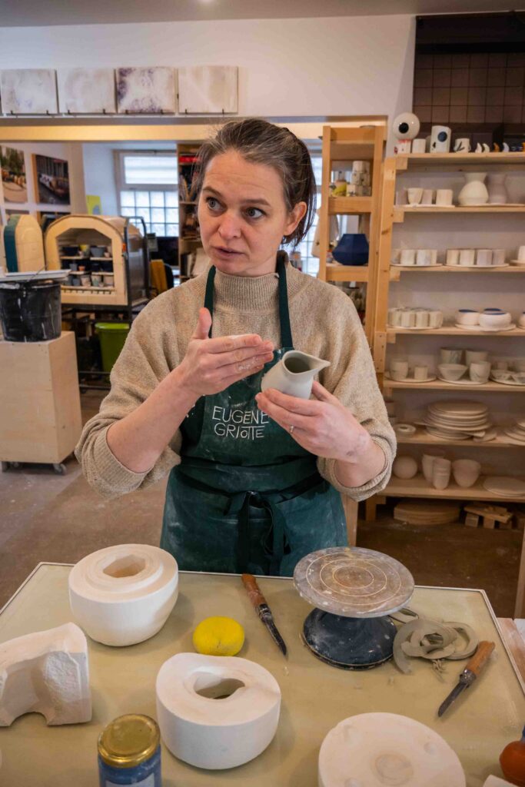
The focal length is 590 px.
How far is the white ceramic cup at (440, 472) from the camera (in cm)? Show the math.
Edge pixels: (443, 458), (439, 490)
Actual span ~ 19.0 cm
Apparent span = sqrt((443 - 439)**2 + (490 - 458)**2) = 32 px
Distance = focal length * actual span / apparent span = 590 * 19.0 / 32 = 350.3 cm
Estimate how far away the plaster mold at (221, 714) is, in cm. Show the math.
Edge pixels: (155, 707), (281, 707)
Actual span ~ 16.9 cm
Apparent span = 281 - 155 = 126 px
Distance = focal length * actual span / apparent span = 590 * 16.9 / 126 = 79.1 cm
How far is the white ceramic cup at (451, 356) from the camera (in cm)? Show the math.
Edge pixels: (439, 355), (463, 357)
Actual span ~ 13.8 cm
Apparent span = sqrt((463 - 439)**2 + (357 - 355)**2) = 24 px
Distance = focal length * actual span / apparent span = 590 * 13.8 / 24 = 339.2 cm
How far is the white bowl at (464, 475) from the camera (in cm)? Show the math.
Edge pixels: (466, 458), (466, 488)
Actual span ~ 17.6 cm
Apparent span = 488 - 458 = 30 px
Distance = focal length * actual span / apparent span = 590 * 17.6 / 30 = 346.1 cm
